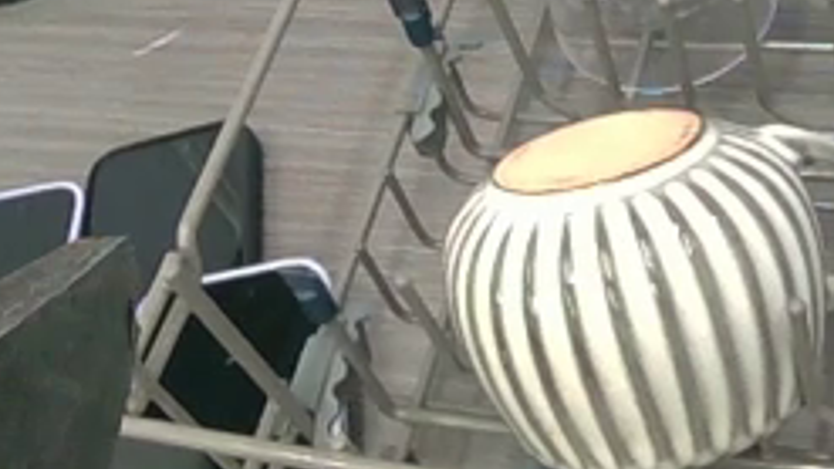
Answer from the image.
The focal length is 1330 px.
Q: If I flick the striped mug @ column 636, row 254 sideways toward whichever left-or-right border of the image is farthest, does it go left or right?
A: left
Q: If the striped mug were pushed a little toward the right edge of the frame, would it get farther from the centre?
A: yes
